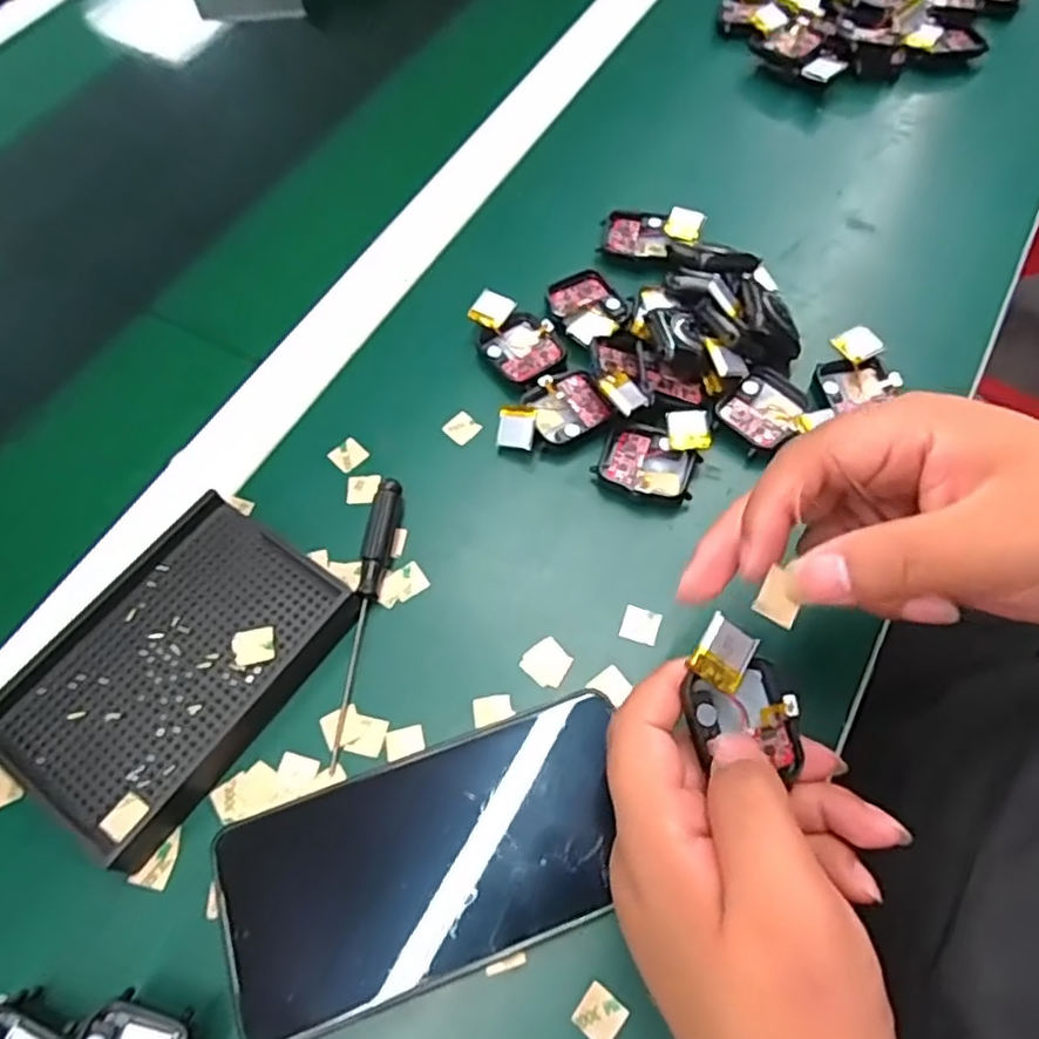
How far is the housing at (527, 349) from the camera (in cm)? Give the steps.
Opposite edges: (485, 362), (554, 327)
Physical span across the view ≈ 4.1 cm
Span in the image = √((554 - 485)² + (362 - 327)²) = 77 px
Focal length ≈ 750 px
Depth = focal length × physical span / span in the image = 750 × 4.1 / 77 = 39.9 cm
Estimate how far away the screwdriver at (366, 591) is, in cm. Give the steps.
Opposite edges: (400, 483), (329, 766)
Physical span across the view ≈ 12.9 cm
Span in the image = √((400 - 329)² + (766 - 483)²) = 292 px
Depth = focal length × physical span / span in the image = 750 × 12.9 / 292 = 33.1 cm
